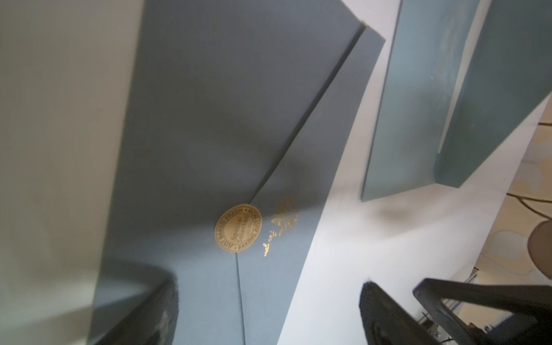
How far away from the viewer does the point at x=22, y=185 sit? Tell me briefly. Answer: 2.4 in.
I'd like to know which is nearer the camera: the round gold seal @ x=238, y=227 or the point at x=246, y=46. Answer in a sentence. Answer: The point at x=246, y=46 is the nearer one.
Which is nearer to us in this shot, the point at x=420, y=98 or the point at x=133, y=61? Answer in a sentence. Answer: The point at x=133, y=61 is nearer.
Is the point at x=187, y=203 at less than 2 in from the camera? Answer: No.
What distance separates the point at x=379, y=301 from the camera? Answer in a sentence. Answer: The point at x=379, y=301 sits about 3.2 in away.
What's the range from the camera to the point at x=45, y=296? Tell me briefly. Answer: Close to 2.8 in.
